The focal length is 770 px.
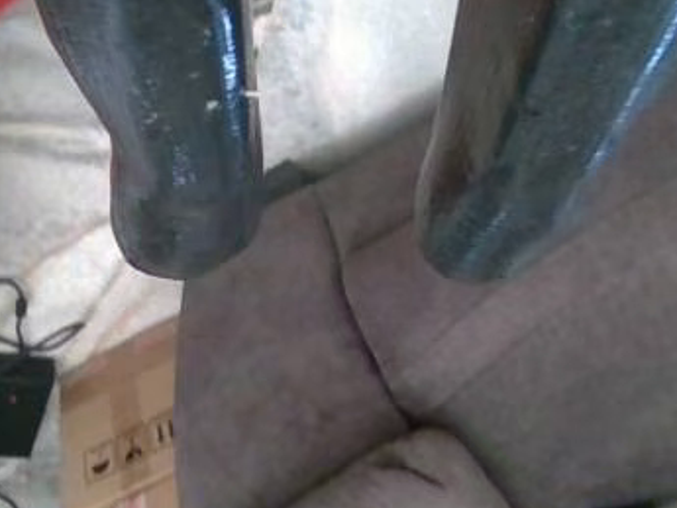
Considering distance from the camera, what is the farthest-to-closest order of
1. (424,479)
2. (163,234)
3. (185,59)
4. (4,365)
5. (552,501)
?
1. (4,365)
2. (552,501)
3. (424,479)
4. (163,234)
5. (185,59)

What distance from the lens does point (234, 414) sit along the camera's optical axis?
2.423ft

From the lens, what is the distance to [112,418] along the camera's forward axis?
3.421ft

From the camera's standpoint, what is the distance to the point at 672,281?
2.097 feet

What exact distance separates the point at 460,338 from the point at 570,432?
5.40 inches

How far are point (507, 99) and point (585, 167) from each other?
12mm

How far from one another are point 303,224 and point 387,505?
348 millimetres

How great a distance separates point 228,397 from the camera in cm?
75.1

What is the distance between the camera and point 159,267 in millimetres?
94

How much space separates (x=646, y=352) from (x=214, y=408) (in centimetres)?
39.3

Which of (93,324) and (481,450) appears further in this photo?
(93,324)

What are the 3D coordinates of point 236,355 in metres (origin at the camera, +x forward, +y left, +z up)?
(0.778, 0.104, -0.104)

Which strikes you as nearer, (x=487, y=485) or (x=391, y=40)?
(x=487, y=485)

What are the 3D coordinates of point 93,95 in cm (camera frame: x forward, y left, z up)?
(6.3, 2.1, 1.3)

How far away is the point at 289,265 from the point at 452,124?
0.732 m

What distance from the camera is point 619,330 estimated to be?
648mm

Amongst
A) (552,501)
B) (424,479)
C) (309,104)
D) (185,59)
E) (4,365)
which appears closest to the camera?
(185,59)

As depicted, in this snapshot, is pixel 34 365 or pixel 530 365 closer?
pixel 530 365

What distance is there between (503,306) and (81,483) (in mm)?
653

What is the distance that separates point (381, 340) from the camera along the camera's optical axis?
705 mm

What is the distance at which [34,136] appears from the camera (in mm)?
852

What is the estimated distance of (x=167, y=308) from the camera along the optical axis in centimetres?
109.5

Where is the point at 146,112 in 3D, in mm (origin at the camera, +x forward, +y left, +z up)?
(64, 16, 12)
